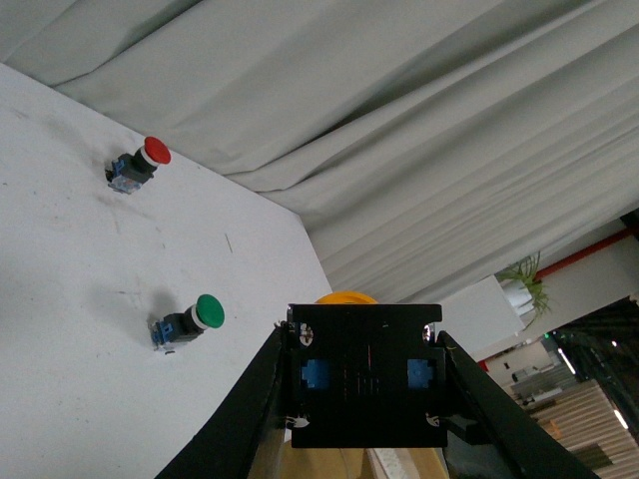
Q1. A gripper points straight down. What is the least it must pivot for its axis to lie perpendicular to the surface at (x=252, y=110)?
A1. 86°

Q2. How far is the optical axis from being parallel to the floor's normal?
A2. 74°

